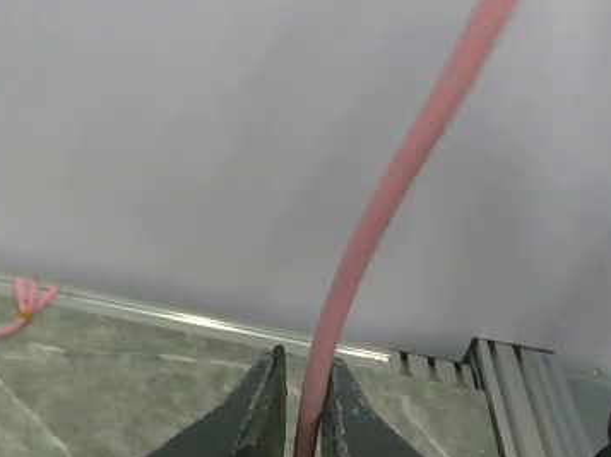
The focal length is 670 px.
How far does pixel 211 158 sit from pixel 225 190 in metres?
0.034

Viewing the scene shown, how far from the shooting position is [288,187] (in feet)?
2.100

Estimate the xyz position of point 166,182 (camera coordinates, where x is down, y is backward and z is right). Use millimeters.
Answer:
(-42, -644, -130)

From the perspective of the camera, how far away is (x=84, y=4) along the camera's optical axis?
57.2 centimetres

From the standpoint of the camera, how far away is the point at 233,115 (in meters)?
0.610

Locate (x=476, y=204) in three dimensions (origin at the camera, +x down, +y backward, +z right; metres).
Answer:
(-0.022, -0.639, 0.164)

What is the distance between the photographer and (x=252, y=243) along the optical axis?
0.671m

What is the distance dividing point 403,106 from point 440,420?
283 mm

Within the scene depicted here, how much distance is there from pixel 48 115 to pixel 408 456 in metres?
0.596

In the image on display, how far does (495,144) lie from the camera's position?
2.002 ft

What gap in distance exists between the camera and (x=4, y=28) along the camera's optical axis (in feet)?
1.919

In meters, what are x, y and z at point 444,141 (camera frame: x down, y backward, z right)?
(-0.078, -0.611, 0.126)

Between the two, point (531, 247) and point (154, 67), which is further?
point (531, 247)

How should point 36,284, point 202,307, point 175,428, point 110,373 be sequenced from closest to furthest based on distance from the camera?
point 175,428
point 110,373
point 36,284
point 202,307

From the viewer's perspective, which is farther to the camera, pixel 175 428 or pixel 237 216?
pixel 237 216

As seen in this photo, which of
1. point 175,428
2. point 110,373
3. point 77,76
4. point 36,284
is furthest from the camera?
point 36,284

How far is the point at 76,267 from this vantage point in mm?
694

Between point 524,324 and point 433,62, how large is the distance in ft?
0.988

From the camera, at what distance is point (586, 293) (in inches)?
26.85

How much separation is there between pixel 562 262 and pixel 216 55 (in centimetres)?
38.8

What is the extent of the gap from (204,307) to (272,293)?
75mm

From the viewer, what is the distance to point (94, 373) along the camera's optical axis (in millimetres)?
558

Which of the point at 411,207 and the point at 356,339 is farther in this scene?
the point at 356,339
